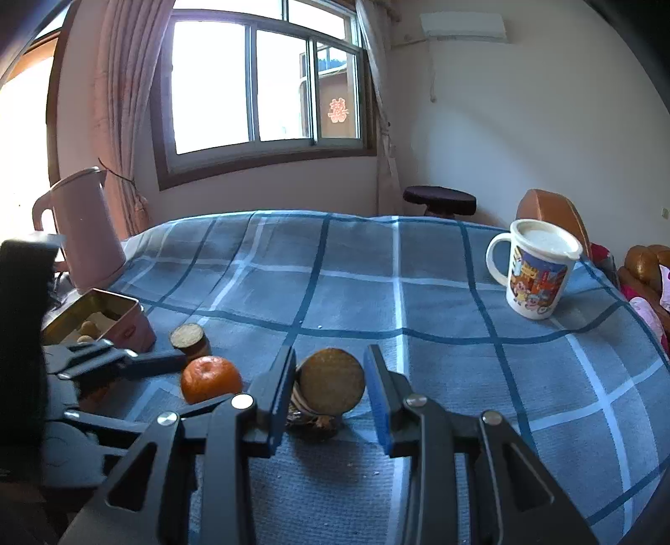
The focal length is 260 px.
> distance camera the spot at pixel 461,464
Round it. Answer in a sentence.
It's roughly 12cm from the lens.
> distance camera the spot at pixel 471,117
Round it. Answer in a sentence.
It's roughly 163cm from the lens.
> distance camera the spot at pixel 494,386
Round it. Answer in a sentence.
It's roughly 17cm from the lens.
> distance camera the spot at pixel 224,132
Round it. Answer in a sentence.
It's roughly 118cm from the lens.
> distance camera the spot at pixel 470,434
Round it. Answer in a sentence.
It's roughly 6cm from the lens.
> distance camera the spot at pixel 501,140
Round it. Answer in a sentence.
It's roughly 156cm from the lens.
